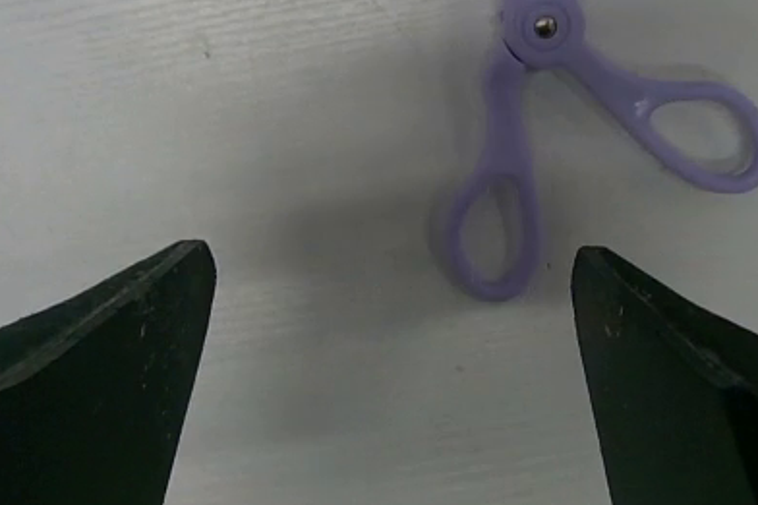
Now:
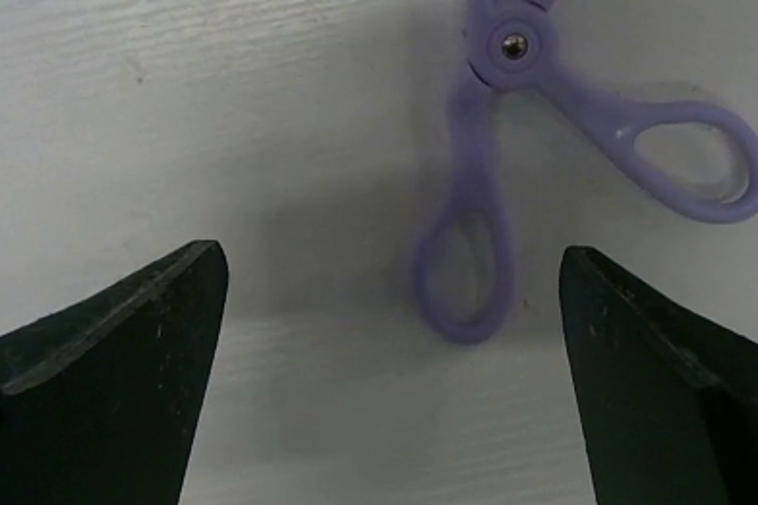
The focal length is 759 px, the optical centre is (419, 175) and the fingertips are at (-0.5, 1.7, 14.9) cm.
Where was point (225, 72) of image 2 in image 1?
[283, 49]
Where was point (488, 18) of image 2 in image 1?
[522, 1]
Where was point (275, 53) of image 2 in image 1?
[329, 32]
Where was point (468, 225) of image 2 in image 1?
[499, 189]
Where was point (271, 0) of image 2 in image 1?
out of view
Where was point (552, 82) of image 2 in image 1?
[578, 60]
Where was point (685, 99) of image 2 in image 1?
[697, 80]
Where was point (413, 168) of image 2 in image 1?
[449, 141]
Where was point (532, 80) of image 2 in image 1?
[560, 58]
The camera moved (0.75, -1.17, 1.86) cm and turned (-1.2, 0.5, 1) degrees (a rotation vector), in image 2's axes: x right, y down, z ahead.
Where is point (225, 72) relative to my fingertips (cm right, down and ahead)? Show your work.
In image 1: (283, 49)
Lens distortion: small
Without the rotation = (283, 49) rotated by (1.2, -0.5, -1) degrees = (273, 35)
Shift in x = 273 - 225 = 48 px
Pixels from centre = 273 - 419 = -146 px
Depth = (focal length · move right - pixels from centre · move ahead) / shift = (759 · 0.75 - (-146) · 1.86) / 48 = (569.25 - (-271.56)) / 48 = 840.81 / 48 = 17.5 cm
Right of the camera = (x - centre x) · depth / focal length = (225 - 419) · 17.5 / 759 = -4.5 cm
Down from the camera = (y - centre y) · depth / focal length = (72 - 175) · 17.5 / 759 = -2.4 cm
From the fingertips = (right, down, depth) - fingertips = (-4.5, -2.4, 17.5) - (-0.5, 1.7, 14.9) = (-4.0, -4.1, 2.6) cm
Would closing now pinch that exact spot? no
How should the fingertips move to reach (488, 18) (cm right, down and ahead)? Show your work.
In image 1: (522, 1)
Lens distortion: small
Without the rotation = (522, 1) rotated by (1.2, -0.5, -1) degrees = (513, -17)
Shift in y = -17 - 18 = -35 px
Pixels from centre = -17 - 175 = -192 px
Depth = (focal length · move down - pixels from centre · move ahead) / shift = (759 · (-1.17) - (-192) · 1.86) / (-35) = (-888.03 - (-357.12)) / (-35) = -530.91 / (-35) = 15.2 cm
Right of the camera = (x - centre x) · depth / focal length = (488 - 419) · 15.2 / 759 = 1.4 cm
Down from the camera = (y - centre y) · depth / focal length = (18 - 175) · 15.2 / 759 = -3.1 cm
From the fingertips = (right, down, depth) - fingertips = (1.4, -3.1, 15.2) - (-0.5, 1.7, 14.9) = (1.9, -4.8, 0.3) cm
Would closing now pinch that exact spot? no
